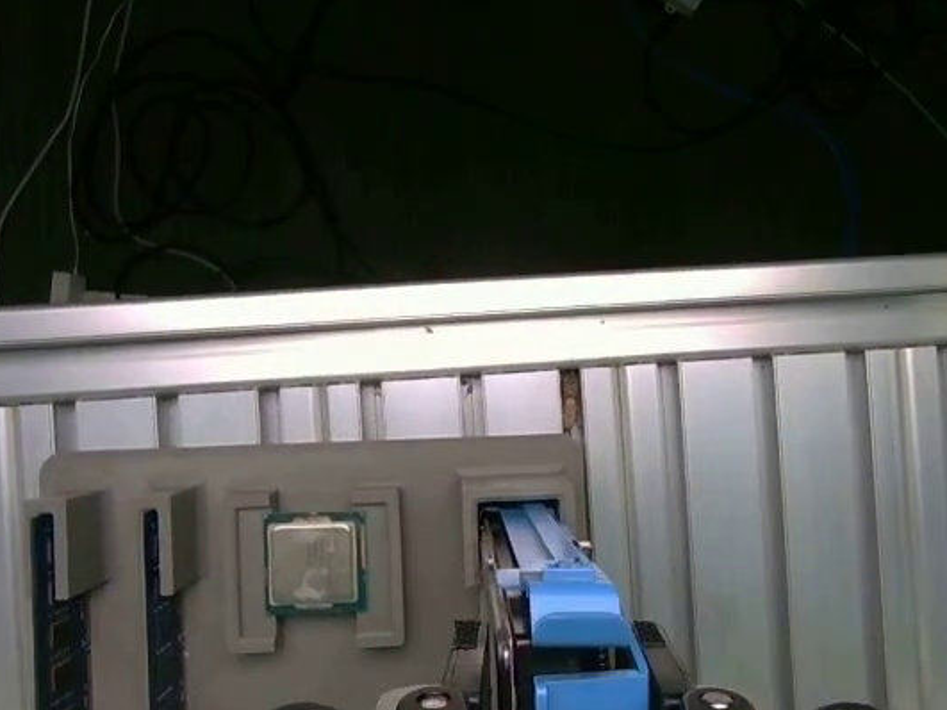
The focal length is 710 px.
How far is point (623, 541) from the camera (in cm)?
28.4
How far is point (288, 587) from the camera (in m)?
0.256
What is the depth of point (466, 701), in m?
0.112
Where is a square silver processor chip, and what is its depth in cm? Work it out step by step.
Pixel: (311, 548)
Edges: (312, 516), (312, 610)
Size in the image = 610 - 516 = 94 px
True size ≈ 3.5 cm
Depth = focal length · true size / size in the image = 710 · 3.5 / 94 = 26.4 cm
